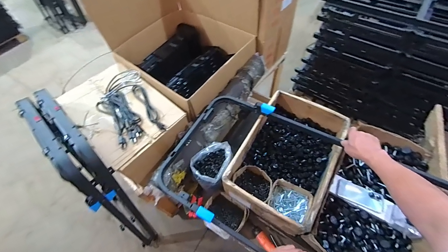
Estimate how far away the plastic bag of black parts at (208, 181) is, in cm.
86.6
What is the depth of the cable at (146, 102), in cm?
89.5
